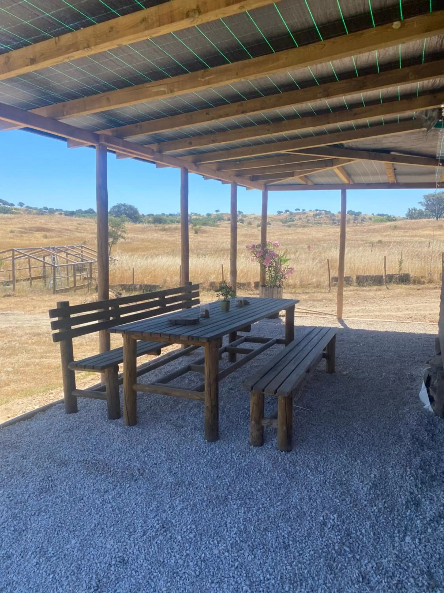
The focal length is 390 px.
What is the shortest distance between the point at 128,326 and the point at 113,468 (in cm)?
101

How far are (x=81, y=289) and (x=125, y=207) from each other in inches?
1144

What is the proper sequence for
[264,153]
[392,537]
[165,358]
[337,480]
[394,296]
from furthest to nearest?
[394,296] > [264,153] > [165,358] > [337,480] > [392,537]

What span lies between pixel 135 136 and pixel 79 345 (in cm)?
371

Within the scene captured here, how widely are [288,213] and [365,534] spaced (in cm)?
4785

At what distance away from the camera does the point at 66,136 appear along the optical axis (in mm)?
3348

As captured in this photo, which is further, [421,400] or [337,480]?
[421,400]

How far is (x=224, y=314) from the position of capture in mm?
3482

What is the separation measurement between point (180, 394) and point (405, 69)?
8.56 feet

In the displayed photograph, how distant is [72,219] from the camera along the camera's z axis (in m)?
35.0

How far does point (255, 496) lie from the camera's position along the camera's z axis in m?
1.93

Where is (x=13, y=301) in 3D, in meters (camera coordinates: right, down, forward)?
(-5.23, 0.12, 9.83)

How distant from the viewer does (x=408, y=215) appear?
1319 inches

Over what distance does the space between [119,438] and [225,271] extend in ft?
33.2

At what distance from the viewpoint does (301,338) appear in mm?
3707

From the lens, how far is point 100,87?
286 centimetres

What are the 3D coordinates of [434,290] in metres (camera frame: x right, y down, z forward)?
(5.87, -0.17, 10.88)

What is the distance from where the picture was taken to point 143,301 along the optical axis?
4.56m

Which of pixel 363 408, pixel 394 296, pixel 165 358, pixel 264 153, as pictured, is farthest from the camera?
pixel 394 296

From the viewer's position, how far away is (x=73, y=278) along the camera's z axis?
1158 cm

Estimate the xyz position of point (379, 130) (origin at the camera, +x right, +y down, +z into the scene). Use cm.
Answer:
(152, -160, 379)

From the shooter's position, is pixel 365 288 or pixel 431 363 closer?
pixel 431 363

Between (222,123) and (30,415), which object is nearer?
(30,415)
